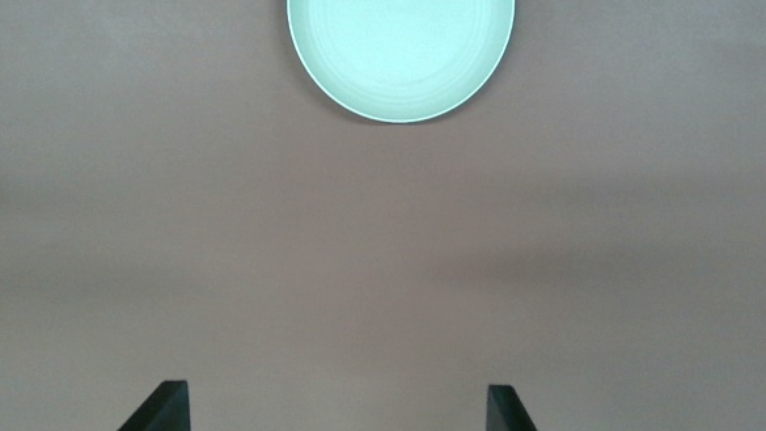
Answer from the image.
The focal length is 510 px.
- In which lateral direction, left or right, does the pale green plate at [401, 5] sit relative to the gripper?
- right
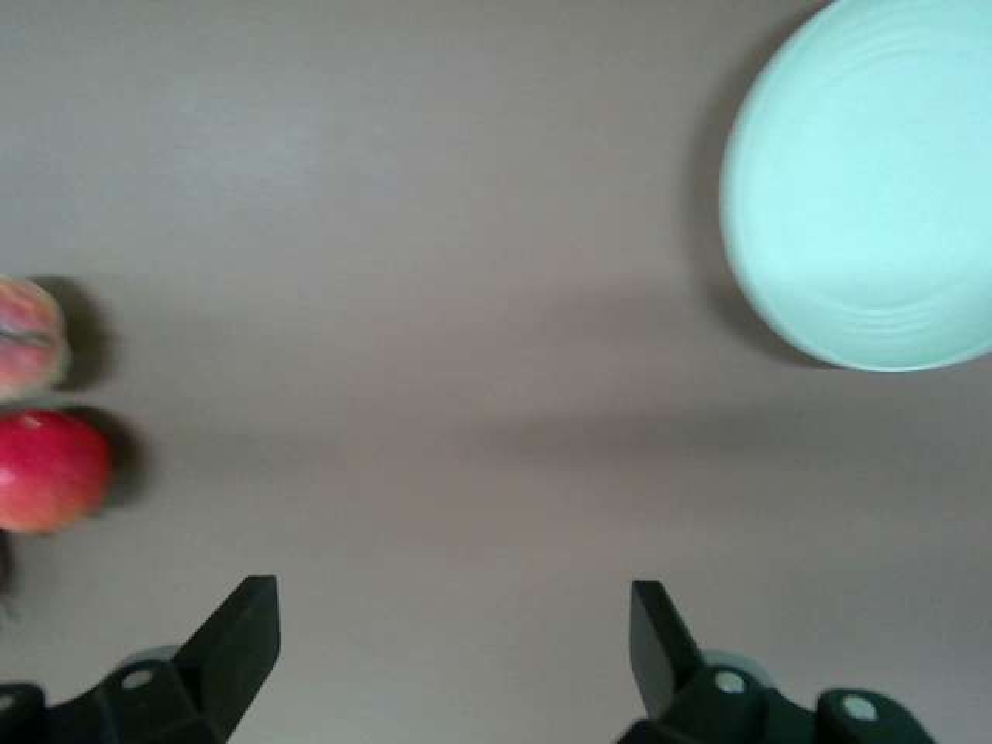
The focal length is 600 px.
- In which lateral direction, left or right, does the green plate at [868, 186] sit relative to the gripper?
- right
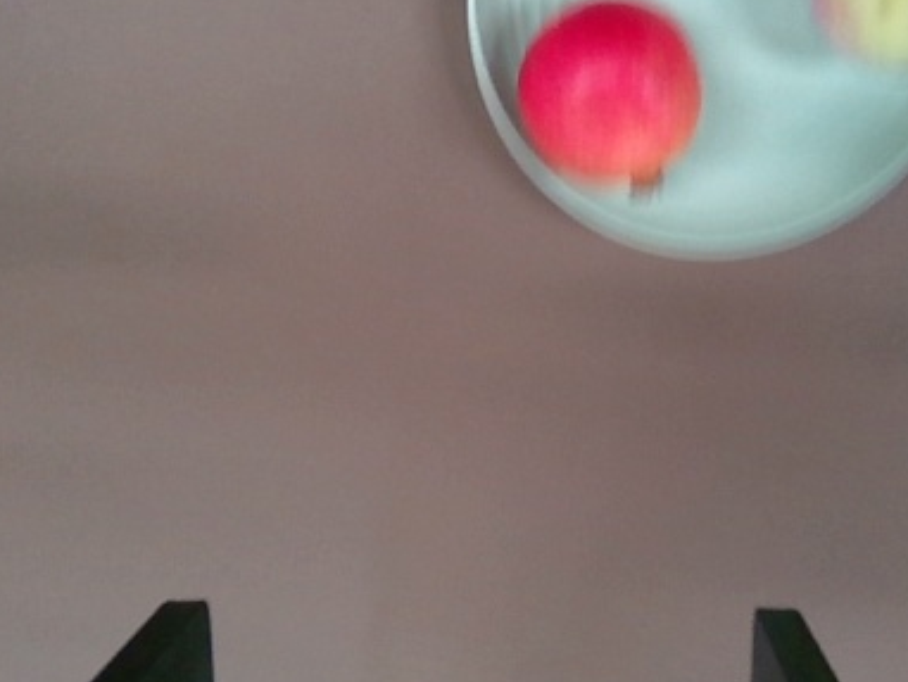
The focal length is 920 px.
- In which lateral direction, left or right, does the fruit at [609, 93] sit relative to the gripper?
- right
